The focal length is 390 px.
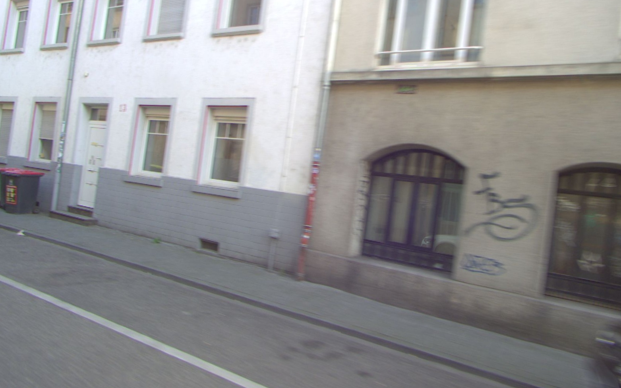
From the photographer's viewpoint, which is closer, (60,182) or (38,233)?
(38,233)

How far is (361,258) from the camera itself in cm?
669

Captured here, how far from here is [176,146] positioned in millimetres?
8788

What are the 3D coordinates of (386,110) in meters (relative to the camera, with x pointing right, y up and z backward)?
(1.25, 1.31, -6.33)

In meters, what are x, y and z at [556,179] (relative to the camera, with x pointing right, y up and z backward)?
(3.46, 0.19, -5.27)

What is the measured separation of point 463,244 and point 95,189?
9.16 m

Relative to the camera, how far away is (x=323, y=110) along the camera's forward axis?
6.87 meters

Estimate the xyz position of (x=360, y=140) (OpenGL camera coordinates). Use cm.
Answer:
(85, 86, -655)

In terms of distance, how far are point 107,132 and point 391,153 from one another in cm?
717

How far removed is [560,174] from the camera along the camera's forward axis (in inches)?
207

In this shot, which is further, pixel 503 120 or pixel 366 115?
pixel 366 115

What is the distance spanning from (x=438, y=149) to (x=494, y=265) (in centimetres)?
181

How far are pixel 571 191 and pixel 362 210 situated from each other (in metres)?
3.13

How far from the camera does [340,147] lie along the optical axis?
6777mm

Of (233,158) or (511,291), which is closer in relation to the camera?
(511,291)

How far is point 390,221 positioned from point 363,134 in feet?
4.89

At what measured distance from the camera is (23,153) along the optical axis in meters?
11.8

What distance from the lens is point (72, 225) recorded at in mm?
9784

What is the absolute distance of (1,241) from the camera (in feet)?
25.3

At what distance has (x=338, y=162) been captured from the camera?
22.1 feet

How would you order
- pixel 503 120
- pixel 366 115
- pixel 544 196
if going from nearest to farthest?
pixel 544 196 → pixel 503 120 → pixel 366 115

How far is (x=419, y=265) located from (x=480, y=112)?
2.45 meters

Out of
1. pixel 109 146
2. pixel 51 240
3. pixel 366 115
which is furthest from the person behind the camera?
pixel 109 146
